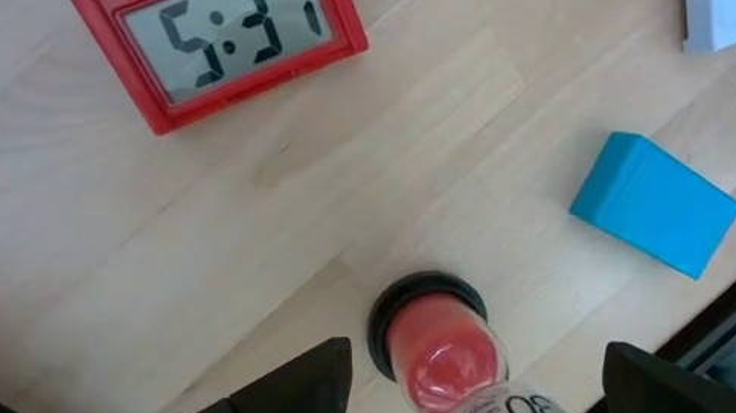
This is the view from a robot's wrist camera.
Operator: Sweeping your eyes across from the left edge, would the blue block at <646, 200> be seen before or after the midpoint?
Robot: after
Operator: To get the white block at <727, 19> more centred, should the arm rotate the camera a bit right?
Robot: yes
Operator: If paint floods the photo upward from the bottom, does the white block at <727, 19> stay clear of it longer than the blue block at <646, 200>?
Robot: yes
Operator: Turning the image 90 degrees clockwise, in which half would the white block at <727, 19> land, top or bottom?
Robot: bottom
